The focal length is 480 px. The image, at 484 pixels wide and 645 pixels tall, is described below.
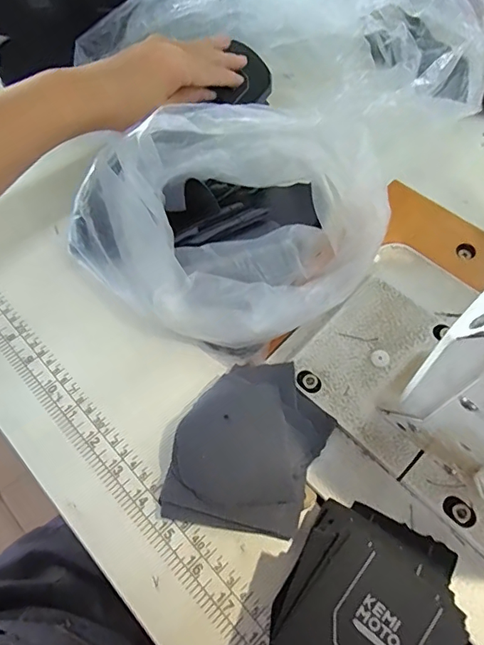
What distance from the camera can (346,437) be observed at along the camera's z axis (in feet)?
0.987

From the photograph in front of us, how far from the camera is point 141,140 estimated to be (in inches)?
12.17

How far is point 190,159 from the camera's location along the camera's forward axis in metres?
0.335

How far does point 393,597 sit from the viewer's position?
8.41 inches

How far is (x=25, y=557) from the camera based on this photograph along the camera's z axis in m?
0.415

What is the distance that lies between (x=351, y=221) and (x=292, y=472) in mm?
169

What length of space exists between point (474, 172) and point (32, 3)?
39.5 cm

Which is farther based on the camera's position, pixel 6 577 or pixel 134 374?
pixel 6 577

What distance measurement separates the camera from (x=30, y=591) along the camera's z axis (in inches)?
15.40

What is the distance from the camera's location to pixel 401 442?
287 mm

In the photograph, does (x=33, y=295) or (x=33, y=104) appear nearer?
(x=33, y=104)

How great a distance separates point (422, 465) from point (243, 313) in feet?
0.459

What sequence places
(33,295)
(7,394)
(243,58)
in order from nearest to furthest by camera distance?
(7,394) < (33,295) < (243,58)

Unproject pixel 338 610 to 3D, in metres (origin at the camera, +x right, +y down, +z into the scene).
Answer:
(0.043, 0.129, 0.213)

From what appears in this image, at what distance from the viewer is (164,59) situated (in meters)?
0.342

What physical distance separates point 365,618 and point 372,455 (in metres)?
0.100

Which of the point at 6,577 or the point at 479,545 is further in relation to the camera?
the point at 6,577

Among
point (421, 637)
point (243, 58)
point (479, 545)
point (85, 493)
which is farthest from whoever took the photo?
point (243, 58)

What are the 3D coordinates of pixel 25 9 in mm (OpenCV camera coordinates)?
(-179, -260, 395)

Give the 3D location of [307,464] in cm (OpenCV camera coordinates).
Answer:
(4.0, 8.6, 28.9)

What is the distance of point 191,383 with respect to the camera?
1.077 feet

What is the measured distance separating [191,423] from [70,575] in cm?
21.6

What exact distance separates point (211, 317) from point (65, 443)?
0.126m
